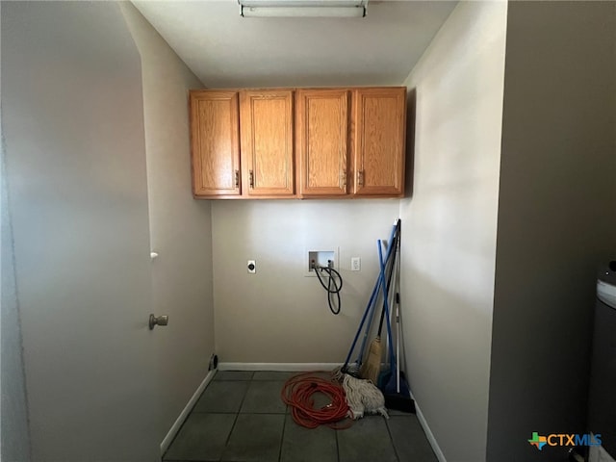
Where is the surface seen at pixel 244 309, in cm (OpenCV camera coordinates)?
(-58, 72, 232)

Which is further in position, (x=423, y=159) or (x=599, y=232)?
(x=423, y=159)

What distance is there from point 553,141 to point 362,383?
1.87 m

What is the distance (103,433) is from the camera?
0.75 meters

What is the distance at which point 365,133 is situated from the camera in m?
1.87

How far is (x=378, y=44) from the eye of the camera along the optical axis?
1.54 meters

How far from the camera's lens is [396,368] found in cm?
208

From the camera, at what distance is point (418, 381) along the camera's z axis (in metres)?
1.79

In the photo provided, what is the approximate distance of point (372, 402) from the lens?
1.80 metres

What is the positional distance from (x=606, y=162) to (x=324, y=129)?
1.46 m

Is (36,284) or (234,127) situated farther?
(234,127)

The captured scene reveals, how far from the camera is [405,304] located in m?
2.03

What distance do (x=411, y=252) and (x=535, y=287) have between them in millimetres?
924

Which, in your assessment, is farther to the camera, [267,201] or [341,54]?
[267,201]

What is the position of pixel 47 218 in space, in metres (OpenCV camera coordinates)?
(-0.60, -0.03, 0.58)

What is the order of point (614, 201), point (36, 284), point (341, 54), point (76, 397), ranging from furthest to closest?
point (341, 54) > point (614, 201) > point (76, 397) > point (36, 284)

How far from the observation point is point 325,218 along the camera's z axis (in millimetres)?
2260

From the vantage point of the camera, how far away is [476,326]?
43.9 inches

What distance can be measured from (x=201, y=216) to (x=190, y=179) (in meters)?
0.32

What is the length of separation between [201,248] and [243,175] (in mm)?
695

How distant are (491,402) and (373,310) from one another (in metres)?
1.23

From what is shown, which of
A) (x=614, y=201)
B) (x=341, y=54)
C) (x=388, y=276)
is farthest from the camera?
(x=388, y=276)

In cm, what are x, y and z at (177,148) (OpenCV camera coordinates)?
(-89, -56, 171)
